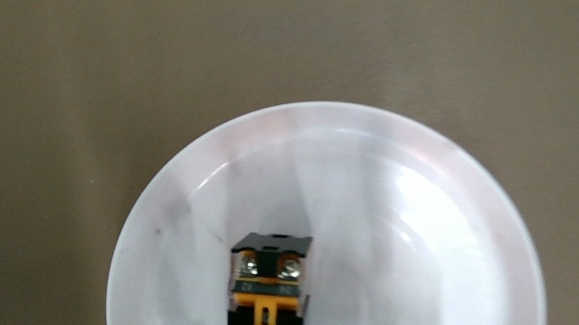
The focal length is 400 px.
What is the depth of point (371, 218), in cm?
17.5
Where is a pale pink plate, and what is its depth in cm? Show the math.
Position in the image: (429, 219)
Opposite edges: (109, 277), (542, 277)
Apparent size = 542 - 109 = 433 px
Physical size ≈ 18.8 cm
Distance = focal length × physical size / apparent size = 400 × 18.8 / 433 = 17.4 cm
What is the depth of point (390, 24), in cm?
17.0
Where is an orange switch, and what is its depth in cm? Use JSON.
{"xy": [268, 306], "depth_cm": 14.8}
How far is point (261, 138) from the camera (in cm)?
16.6
